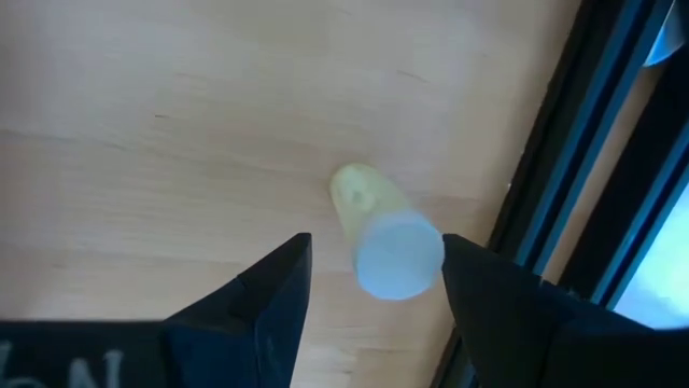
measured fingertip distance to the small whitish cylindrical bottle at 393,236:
0.017 m.
